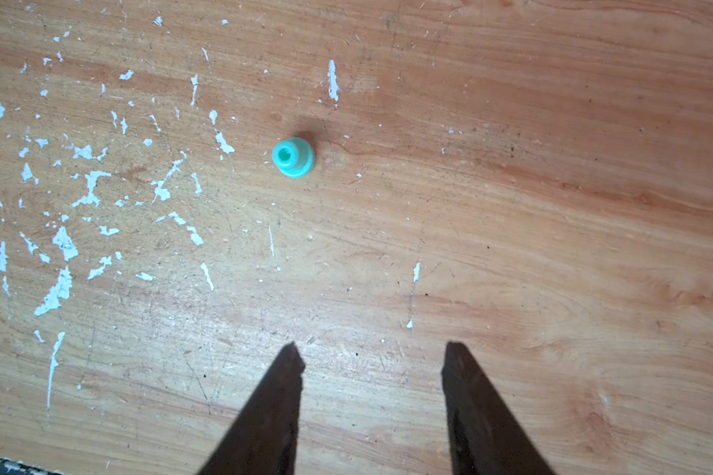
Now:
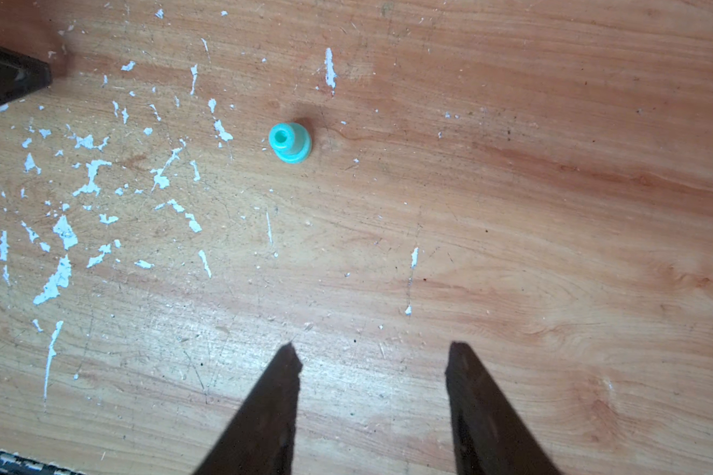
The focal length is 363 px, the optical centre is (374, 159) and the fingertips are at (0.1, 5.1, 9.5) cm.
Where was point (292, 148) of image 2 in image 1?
[295, 165]
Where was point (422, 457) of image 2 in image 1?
[421, 466]
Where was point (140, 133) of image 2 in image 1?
[139, 145]
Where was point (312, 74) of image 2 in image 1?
[314, 87]
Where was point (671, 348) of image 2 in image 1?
[665, 363]
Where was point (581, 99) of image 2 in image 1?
[585, 117]
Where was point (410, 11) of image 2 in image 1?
[414, 24]
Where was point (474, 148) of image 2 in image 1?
[477, 164]
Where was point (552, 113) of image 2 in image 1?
[556, 130]
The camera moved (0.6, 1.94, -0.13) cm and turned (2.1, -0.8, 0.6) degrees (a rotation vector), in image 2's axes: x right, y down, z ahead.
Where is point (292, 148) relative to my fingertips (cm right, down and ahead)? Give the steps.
Match in image 1: (295, 165)
Lens distortion: small
Without the rotation = (295, 165) rotated by (-2.1, 0.8, -0.6) degrees = (300, 179)
Parallax in y = 179 - 148 = 31 px
Pixels from centre = 179 - 159 = 20 px
Depth = (focal length × move down - pixels from centre × move ahead) / parallax = (363 × 1.94 - 20 × (-0.13)) / 31 = (704.22 - (-2.6)) / 31 = 706.82 / 31 = 22.8 cm
Right of the camera = (x - centre x) × depth / focal length = (292 - 374) × 22.8 / 363 = -5.2 cm
Down from the camera = (y - centre y) × depth / focal length = (148 - 159) × 22.8 / 363 = -0.7 cm
From the fingertips = (right, down, depth) - fingertips = (-5.2, -0.7, 22.8) - (0.1, 5.1, 9.5) = (-5.3, -5.8, 13.3) cm
Between the fingers? no
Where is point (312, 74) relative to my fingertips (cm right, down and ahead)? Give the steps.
Match in image 1: (314, 87)
Lens distortion: small
Without the rotation = (314, 87) rotated by (-2.1, 0.8, -0.6) degrees = (319, 101)
Parallax in y = 101 - 74 = 27 px
Pixels from centre = 101 - 159 = -58 px
Depth = (focal length × move down - pixels from centre × move ahead) / parallax = (363 × 1.94 - (-58) × (-0.13)) / 27 = (704.22 - 7.54) / 27 = 696.68 / 27 = 25.8 cm
Right of the camera ≈ -4.4 cm
Down from the camera ≈ -5.6 cm
From the fingertips = (right, down, depth) - fingertips = (-4.4, -5.6, 25.8) - (0.1, 5.1, 9.5) = (-4.5, -10.7, 16.3) cm
Between the fingers? no
